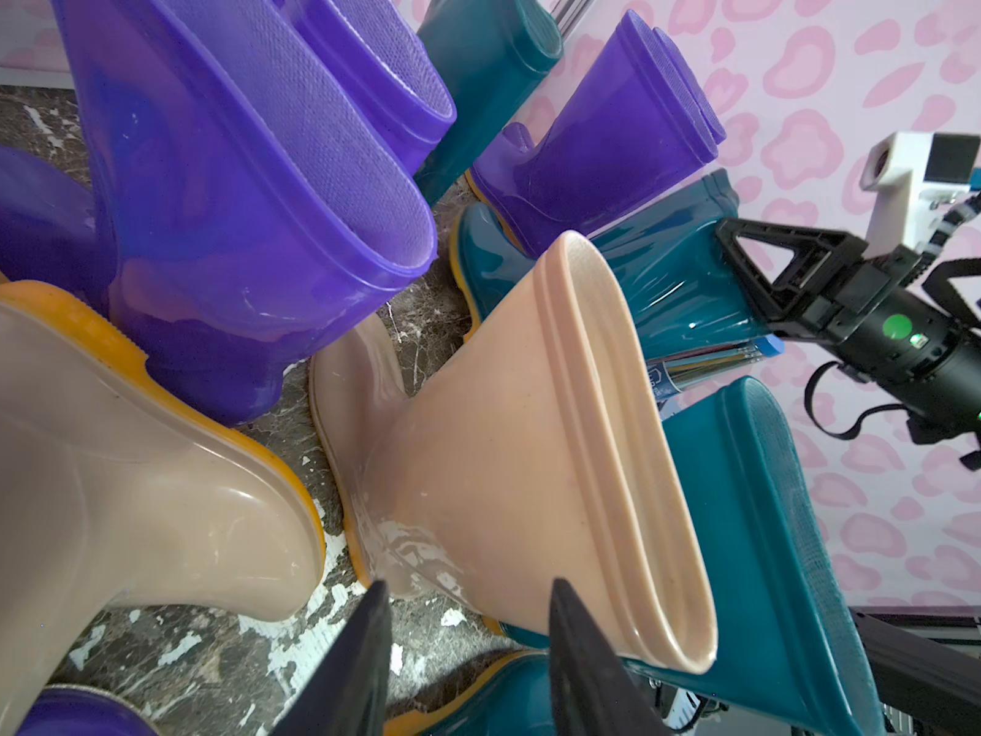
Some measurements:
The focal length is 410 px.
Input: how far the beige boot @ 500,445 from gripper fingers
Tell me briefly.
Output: 3.9 inches from the fingertips.
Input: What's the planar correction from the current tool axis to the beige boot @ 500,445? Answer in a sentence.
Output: Move the gripper 0.6 inches to the right and 1.1 inches down.
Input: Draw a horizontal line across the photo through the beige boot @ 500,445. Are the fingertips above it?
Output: No.
